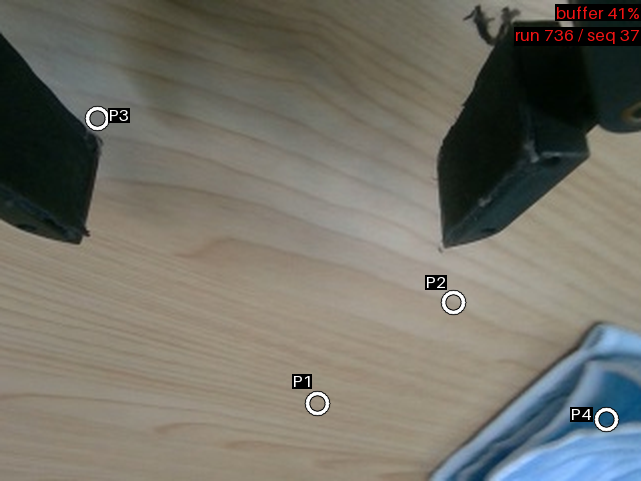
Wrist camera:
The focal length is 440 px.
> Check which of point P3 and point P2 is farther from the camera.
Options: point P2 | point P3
point P2
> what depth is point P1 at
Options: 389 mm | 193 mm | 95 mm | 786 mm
193 mm
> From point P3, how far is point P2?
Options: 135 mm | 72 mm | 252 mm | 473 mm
135 mm
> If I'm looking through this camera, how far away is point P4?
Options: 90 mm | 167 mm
167 mm
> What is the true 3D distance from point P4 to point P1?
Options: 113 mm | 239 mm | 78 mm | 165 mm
113 mm
